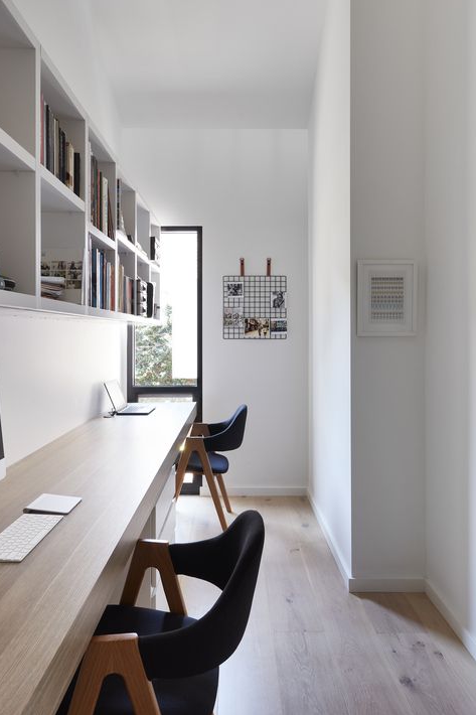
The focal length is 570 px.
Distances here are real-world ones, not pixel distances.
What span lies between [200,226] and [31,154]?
3052 mm

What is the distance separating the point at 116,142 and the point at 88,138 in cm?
219

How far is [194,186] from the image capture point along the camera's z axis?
4.64 m

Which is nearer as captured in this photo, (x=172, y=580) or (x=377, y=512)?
(x=172, y=580)

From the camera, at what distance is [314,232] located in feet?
13.5

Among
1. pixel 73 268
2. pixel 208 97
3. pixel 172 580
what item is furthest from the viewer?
pixel 208 97

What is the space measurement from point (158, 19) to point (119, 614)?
3.35 metres

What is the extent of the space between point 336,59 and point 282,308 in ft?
6.56

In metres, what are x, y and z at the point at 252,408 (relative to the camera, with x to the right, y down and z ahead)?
(0.12, 0.40, 4.64)

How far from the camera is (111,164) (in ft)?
9.20

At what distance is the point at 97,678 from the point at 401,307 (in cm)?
203

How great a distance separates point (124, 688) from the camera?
128 centimetres

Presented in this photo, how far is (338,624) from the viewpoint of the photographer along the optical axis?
7.99ft

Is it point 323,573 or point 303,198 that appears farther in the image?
point 303,198

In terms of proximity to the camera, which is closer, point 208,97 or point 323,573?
point 323,573

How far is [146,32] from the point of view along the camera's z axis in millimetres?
3550

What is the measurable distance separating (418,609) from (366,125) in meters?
2.21

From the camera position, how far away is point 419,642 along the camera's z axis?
7.49 ft

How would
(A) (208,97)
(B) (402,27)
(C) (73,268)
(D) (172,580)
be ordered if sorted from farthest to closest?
(A) (208,97) > (B) (402,27) > (C) (73,268) > (D) (172,580)

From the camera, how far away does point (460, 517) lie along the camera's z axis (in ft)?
7.62

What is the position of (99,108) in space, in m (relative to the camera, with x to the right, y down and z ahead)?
(-0.91, -1.64, 3.71)

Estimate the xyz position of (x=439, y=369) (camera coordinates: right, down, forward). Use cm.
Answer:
(89, 5, 253)

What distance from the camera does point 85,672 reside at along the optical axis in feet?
3.75
